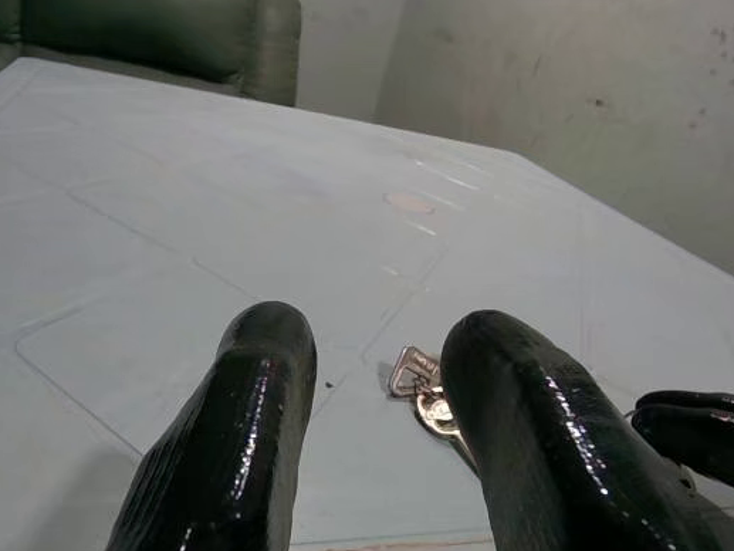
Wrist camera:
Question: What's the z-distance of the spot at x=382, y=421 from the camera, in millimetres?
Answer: I'd say 237 mm.

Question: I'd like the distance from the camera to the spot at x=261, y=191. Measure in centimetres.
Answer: Approximately 47.3 cm.

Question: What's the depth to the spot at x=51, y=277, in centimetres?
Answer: Estimated at 26.7 cm.

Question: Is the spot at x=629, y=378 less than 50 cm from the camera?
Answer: yes

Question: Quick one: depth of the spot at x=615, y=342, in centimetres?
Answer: Approximately 38.6 cm.

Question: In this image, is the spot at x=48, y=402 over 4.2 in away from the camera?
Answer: yes

